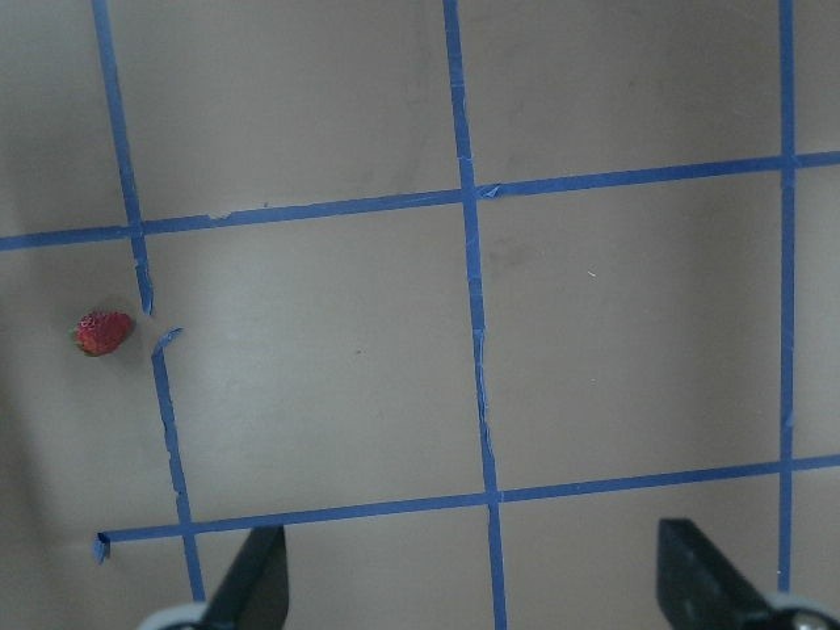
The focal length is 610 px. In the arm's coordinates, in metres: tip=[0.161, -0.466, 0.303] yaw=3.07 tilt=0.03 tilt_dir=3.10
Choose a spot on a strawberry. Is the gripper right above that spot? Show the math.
Strawberry: pixel (100, 331)
Spot straight below the gripper: (431, 351)
Error right in the picture ≈ -0.236 m
Error up in the picture ≈ 0.025 m
Picture right, in the arm's axes = (cos(yaw), sin(yaw)) = (cos(3.07), sin(3.07)) = (-0.997, 0.072)
Picture up, in the arm's axes = (-sin(yaw), cos(yaw)) = (-0.072, -0.997)
Move = error right × picture right + error up × picture up = -0.236 × (-0.997, 0.072) + 0.025 × (-0.072, -0.997) = (0.233, -0.042) m
Target = tip + move = (0.161, -0.466) + (0.233, -0.042) = (0.394, -0.508) m
Distance to move = √(0.233² + (-0.042)²) = 0.237 m
Lined up (within 0.02 m)? 0.237 ≥ 0.02, so no
